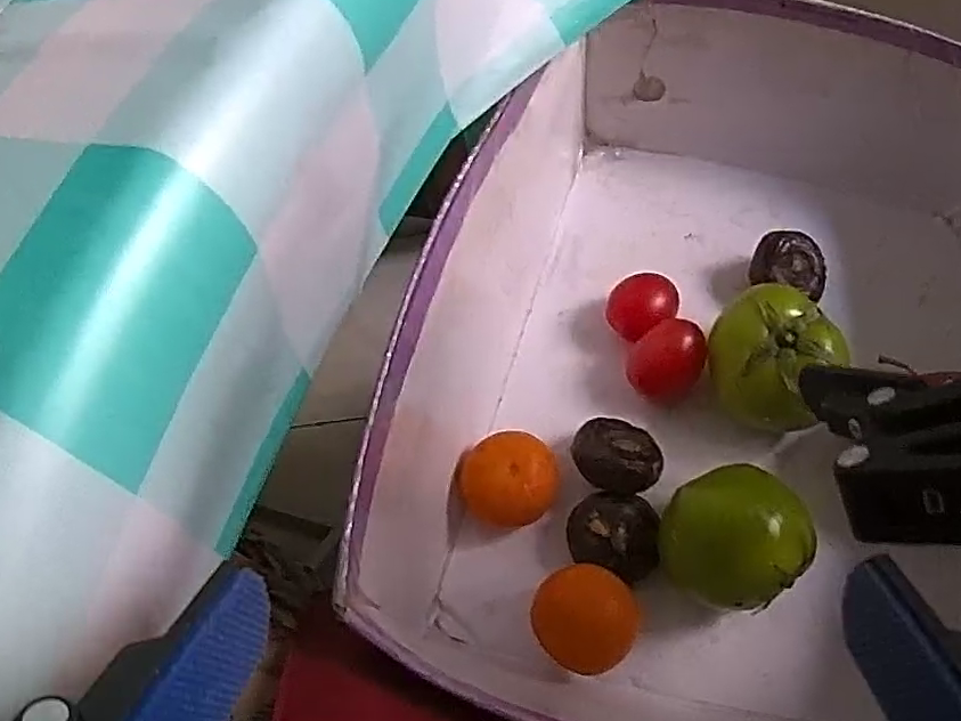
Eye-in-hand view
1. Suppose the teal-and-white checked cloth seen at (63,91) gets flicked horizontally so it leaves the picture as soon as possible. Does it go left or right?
left
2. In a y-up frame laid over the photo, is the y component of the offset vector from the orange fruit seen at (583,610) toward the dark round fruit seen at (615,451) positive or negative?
positive
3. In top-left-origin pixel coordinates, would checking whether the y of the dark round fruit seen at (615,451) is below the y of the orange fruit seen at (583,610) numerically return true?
yes
